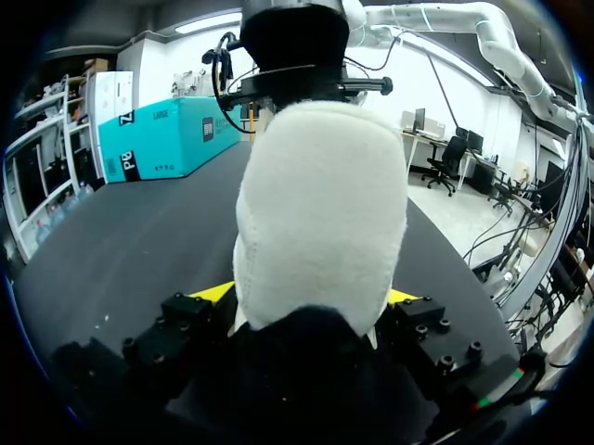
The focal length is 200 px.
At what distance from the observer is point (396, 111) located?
264.5cm

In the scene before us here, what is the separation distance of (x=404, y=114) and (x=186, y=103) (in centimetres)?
345.8

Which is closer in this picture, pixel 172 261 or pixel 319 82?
pixel 319 82

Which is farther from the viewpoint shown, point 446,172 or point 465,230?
point 446,172

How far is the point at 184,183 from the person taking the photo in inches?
11.81

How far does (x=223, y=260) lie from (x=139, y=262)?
91 millimetres

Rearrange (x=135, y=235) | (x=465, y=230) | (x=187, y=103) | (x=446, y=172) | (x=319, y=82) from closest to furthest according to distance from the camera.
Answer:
(x=319, y=82) < (x=135, y=235) < (x=187, y=103) < (x=465, y=230) < (x=446, y=172)

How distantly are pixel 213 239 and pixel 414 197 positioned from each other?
247.5cm

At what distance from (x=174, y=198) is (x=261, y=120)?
0.643 ft

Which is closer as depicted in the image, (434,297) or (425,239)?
(434,297)

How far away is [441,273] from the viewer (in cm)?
15.3

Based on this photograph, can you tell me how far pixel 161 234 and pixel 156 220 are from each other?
0.038 meters

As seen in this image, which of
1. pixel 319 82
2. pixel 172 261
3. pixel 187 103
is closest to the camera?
pixel 319 82

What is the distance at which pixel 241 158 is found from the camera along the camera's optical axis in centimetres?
43.1

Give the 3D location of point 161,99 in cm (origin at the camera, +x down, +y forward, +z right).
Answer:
(-203.9, 223.6, -241.2)

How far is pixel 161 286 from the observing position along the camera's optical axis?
0.397 feet

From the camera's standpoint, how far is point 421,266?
161mm

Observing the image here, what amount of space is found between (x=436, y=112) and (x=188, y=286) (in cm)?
407.8

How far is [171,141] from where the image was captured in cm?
28.1

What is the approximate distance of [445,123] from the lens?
2660 mm

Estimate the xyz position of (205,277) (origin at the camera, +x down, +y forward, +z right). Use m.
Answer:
(0.048, 0.138, -0.077)

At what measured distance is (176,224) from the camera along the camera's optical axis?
0.195 metres

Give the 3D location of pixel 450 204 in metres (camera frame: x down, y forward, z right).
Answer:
(-0.188, 2.109, 2.045)
